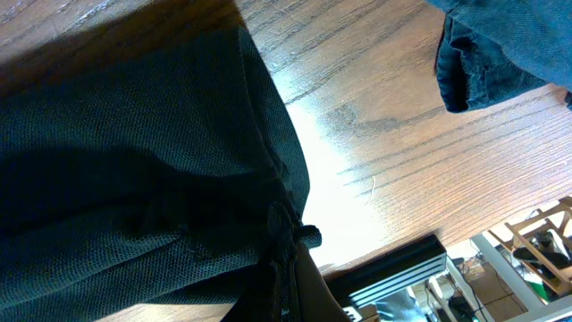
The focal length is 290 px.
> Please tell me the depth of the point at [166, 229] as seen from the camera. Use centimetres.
10.3 centimetres
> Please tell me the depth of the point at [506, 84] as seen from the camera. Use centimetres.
13.6 centimetres
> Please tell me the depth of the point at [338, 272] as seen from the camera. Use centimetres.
28.3 centimetres
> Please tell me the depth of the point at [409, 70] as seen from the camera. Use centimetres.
13.6 centimetres
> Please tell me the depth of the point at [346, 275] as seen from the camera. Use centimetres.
28.9 centimetres
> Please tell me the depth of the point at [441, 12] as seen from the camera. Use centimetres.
12.0 centimetres
